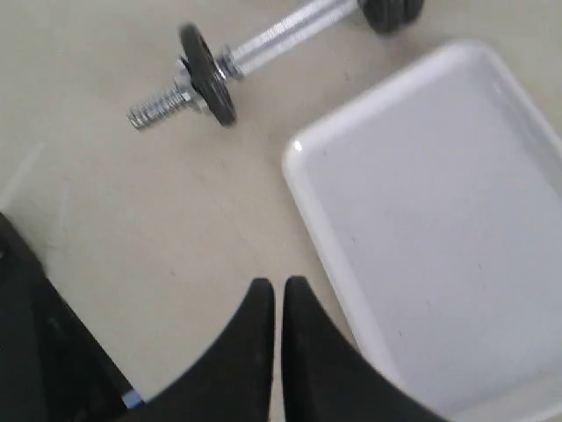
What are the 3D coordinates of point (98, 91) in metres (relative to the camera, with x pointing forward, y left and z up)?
(0.529, 0.219, 0.123)

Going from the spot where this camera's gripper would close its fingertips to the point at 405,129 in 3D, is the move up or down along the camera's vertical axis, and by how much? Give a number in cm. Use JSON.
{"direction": "up", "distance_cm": 8.6}

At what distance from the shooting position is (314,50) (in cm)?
42.9

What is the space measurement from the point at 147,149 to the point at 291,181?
0.181 meters

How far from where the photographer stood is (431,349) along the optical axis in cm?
32.2

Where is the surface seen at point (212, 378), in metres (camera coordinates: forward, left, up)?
(0.070, 0.011, -0.030)

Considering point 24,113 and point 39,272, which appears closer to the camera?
point 39,272

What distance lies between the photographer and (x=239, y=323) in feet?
0.296

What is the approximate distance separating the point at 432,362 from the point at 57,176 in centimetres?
44.7

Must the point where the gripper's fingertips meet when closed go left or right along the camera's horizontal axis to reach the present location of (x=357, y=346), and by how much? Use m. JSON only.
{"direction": "right", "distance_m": 0.062}

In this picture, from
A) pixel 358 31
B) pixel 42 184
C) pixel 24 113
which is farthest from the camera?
pixel 24 113

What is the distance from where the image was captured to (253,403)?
0.063m

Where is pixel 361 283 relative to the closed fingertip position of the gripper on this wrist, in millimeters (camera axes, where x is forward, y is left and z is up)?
(232, -67, -42)

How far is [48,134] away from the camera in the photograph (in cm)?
54.2

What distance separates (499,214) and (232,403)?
1.045 ft

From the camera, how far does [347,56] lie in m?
0.413

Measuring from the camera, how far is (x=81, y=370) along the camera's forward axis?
1.469ft

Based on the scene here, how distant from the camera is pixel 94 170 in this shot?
0.497 m

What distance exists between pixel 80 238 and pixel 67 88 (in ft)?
0.670

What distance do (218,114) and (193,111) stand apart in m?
0.088

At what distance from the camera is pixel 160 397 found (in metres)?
0.064

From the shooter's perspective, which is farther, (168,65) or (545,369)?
(168,65)

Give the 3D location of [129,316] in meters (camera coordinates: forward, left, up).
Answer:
(0.426, 0.146, -0.120)

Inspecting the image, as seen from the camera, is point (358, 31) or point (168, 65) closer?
point (358, 31)

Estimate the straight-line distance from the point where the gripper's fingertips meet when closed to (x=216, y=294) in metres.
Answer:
0.290

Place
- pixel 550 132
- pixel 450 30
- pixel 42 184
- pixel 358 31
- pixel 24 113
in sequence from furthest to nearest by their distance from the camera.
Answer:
pixel 24 113 > pixel 42 184 > pixel 358 31 > pixel 450 30 > pixel 550 132

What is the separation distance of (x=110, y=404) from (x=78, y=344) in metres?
0.076
